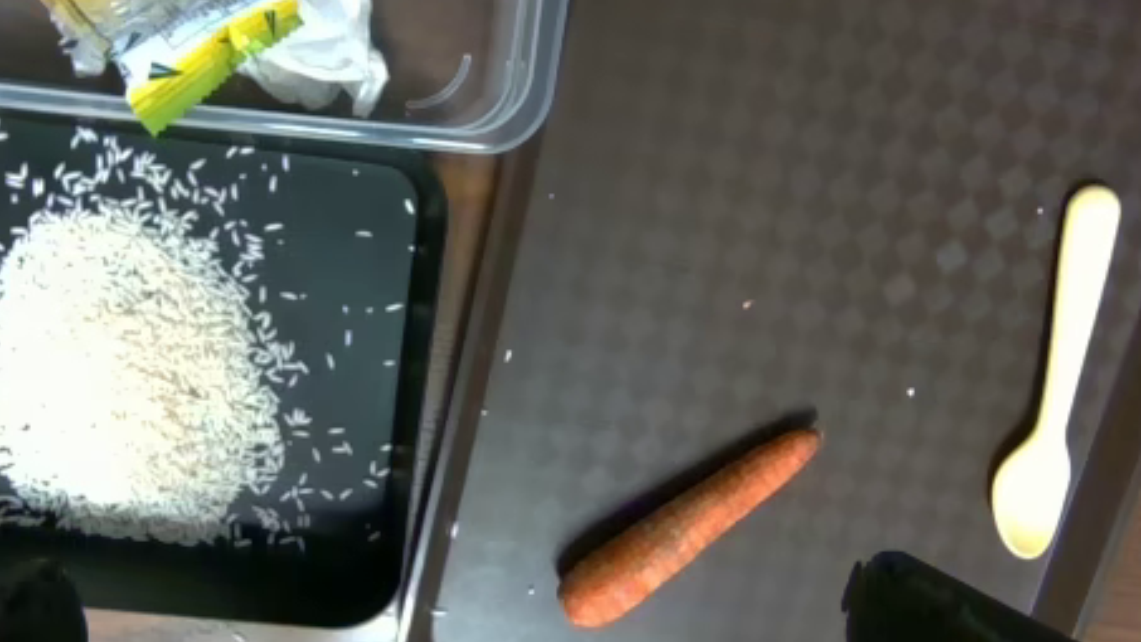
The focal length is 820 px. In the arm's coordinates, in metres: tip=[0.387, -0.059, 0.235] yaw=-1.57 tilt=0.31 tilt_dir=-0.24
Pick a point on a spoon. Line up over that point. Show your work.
Spoon: pixel (1033, 474)
Spot straight below the gripper: (411, 302)
Offset right in the picture ≈ 0.273 m
Offset up in the picture ≈ -0.074 m
Picture right, in the arm's axes = (cos(yaw), sin(yaw)) = (cos(-1.57), sin(-1.57)) = (0.001, -1.000)
Picture up, in the arm's axes = (-sin(yaw), cos(yaw)) = (1.000, 0.001)
Move = offset right * picture right + offset up * picture up = 0.273 * (0.001, -1.000) + (-0.074) * (1.000, 0.001) = (-0.074, -0.273) m
New position = tip + move = (0.387, -0.059) + (-0.074, -0.273) = (0.313, -0.332) m
Length of the move = sqrt((-0.074)^2 + (-0.273)^2) = 0.283 m
Lined up already (within 0.02 m)? 0.283 >= 0.02, so no
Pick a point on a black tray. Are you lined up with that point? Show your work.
Black tray: pixel (897, 41)
Spot straight below the gripper: (411, 302)
Offset right in the picture ≈ 0.195 m
Offset up in the picture ≈ 0.107 m
Picture right, in the arm's axes = (cos(yaw), sin(yaw)) = (cos(-1.57), sin(-1.57)) = (0.001, -1.000)
Picture up, in the arm's axes = (-sin(yaw), cos(yaw)) = (1.000, 0.001)
Move = offset right * picture right + offset up * picture up = 0.195 * (0.001, -1.000) + 0.107 * (1.000, 0.001) = (0.107, -0.195) m
New position = tip + move = (0.387, -0.059) + (0.107, -0.195) = (0.494, -0.254) m
Length of the move = sqrt(0.107^2 + (-0.195)^2) = 0.222 m
Lined up (within 0.02 m)? 0.222 >= 0.02, so no
